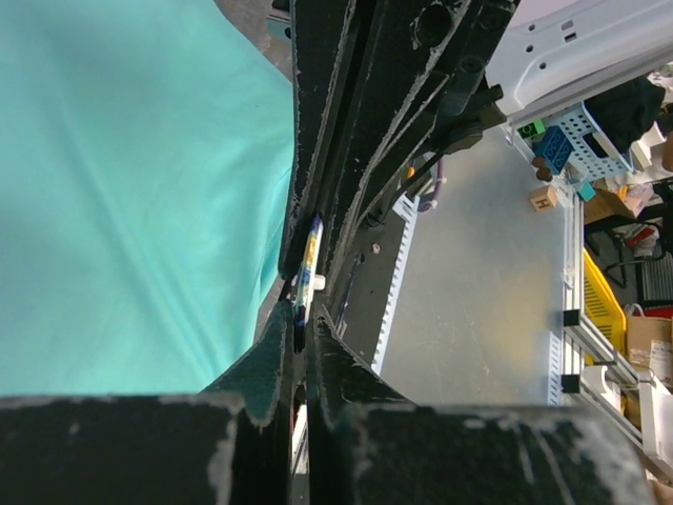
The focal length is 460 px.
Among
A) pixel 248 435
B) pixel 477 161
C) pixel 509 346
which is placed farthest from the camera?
pixel 477 161

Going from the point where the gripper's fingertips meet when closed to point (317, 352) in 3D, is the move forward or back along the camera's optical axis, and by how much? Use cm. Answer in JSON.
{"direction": "back", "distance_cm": 5.1}

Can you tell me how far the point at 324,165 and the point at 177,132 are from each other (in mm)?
265

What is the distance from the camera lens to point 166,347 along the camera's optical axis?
11.93 inches

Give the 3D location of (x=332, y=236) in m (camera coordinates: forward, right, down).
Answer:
(0.132, -0.001, -0.005)

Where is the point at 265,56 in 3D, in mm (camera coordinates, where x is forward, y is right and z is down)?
(439, -70, -191)

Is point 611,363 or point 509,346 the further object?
point 611,363

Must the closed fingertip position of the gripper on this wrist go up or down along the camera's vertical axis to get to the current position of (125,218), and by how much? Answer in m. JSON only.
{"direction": "up", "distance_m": 0.043}

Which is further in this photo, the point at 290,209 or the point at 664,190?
the point at 664,190

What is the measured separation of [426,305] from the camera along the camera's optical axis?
0.521m

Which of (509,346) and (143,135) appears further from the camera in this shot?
(509,346)

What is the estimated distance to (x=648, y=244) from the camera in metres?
3.677

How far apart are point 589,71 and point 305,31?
0.361 metres

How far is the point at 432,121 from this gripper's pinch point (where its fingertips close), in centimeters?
8.1

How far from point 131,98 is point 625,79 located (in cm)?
66.1

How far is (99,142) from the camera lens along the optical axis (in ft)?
1.000

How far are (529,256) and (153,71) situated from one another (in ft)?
2.009

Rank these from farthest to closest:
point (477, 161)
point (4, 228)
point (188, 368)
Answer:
point (477, 161) > point (188, 368) > point (4, 228)

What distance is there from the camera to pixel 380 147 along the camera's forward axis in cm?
12.4

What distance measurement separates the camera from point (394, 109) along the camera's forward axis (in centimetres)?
11.8

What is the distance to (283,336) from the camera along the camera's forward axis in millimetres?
108

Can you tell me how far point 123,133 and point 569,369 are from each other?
2.382 ft

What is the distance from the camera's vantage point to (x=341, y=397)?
0.246ft

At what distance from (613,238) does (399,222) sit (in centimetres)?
381.8

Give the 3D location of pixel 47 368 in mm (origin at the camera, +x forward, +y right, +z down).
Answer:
(253, -169, 68)

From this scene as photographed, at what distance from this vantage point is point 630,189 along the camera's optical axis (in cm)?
293.5

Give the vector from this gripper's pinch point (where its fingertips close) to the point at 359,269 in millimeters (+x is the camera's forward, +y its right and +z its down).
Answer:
(308, 33, -2)
